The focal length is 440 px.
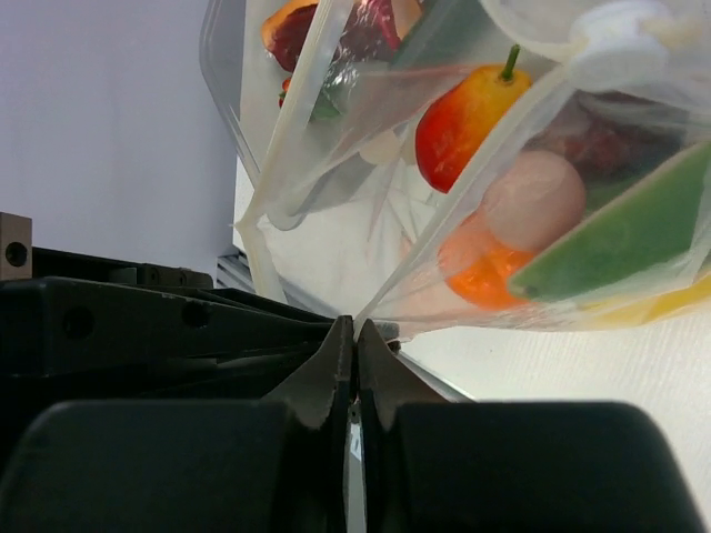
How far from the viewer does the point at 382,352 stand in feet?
0.359

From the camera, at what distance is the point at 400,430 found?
0.112 ft

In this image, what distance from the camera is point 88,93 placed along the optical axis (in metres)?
0.566

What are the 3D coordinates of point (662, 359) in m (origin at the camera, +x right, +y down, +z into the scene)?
(0.202, 0.059, 0.287)

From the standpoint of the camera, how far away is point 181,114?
0.650 meters

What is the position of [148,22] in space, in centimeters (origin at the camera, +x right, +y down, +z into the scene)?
(-28.6, -33.6, 58.2)

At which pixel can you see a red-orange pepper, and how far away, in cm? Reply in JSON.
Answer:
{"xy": [467, 111], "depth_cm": 20.9}

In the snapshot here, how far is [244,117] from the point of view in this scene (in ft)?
1.746

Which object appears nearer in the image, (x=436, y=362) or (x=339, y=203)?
(x=436, y=362)

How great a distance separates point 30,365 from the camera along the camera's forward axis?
9.0cm

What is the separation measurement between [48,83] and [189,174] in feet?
0.690

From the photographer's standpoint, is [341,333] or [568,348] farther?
[568,348]

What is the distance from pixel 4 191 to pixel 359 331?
2.044 ft

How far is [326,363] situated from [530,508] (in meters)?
0.074

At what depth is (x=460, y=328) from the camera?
406 mm

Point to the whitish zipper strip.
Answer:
(291, 122)

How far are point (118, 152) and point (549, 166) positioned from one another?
612mm

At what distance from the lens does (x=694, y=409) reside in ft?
0.909

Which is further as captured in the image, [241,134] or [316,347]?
[241,134]
